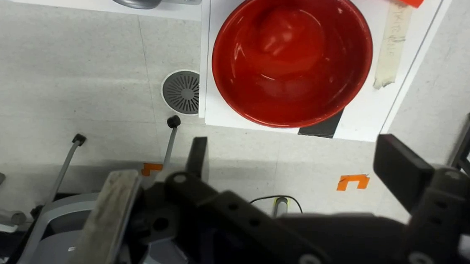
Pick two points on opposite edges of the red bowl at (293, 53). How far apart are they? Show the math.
Physical span: about 15.4 cm
Opposite edges: (212, 55), (372, 55)
Apparent span = 372 - 212 = 160 px
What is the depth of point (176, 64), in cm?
133.4
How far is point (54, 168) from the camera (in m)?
1.75
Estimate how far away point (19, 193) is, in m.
1.89
